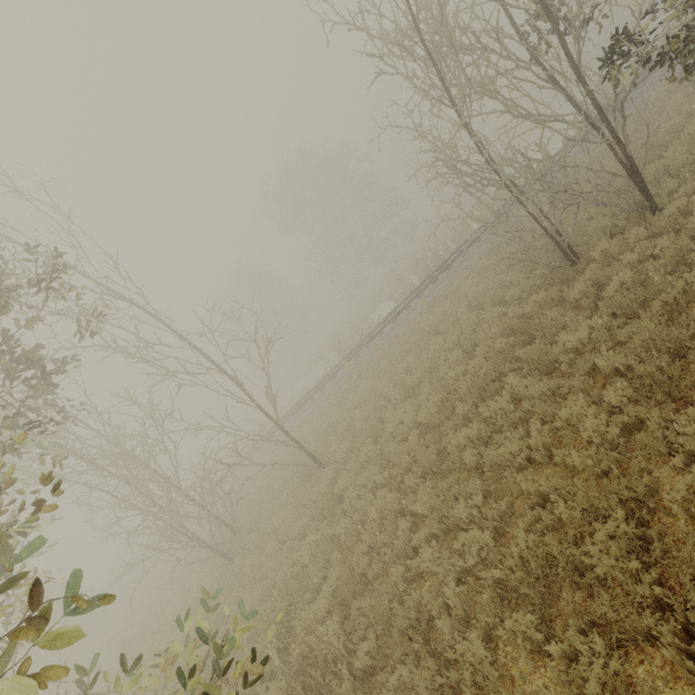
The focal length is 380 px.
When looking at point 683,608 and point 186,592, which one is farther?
point 186,592

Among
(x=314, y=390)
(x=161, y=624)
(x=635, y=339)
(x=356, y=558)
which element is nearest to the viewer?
(x=635, y=339)

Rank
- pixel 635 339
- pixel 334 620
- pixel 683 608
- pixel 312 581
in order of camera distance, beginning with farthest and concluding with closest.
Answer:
pixel 312 581
pixel 334 620
pixel 635 339
pixel 683 608

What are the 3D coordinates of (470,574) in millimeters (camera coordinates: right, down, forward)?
(1866, 3441, 5700)

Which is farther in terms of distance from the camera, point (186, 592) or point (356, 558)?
point (186, 592)

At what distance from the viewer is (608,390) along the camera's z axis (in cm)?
588

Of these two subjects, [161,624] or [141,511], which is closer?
[141,511]

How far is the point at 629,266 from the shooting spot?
7.96 meters

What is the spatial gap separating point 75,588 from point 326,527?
8945 mm

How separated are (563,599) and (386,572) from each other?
11.8 ft

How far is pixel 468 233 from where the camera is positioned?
2492cm

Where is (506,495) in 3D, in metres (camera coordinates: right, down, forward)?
(2.67, 2.47, 6.30)

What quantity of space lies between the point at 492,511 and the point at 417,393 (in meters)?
6.02

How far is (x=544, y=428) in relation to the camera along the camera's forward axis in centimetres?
641

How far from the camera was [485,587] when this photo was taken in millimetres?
5407

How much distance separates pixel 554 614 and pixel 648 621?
1.17 m

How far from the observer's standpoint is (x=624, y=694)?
130 inches

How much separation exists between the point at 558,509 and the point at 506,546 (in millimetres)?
973

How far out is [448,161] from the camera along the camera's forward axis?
9.32 meters

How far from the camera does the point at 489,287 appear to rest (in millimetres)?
13566

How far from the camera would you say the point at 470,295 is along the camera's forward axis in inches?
568

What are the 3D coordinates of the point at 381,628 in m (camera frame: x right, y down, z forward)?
(0.53, 4.36, 5.83)
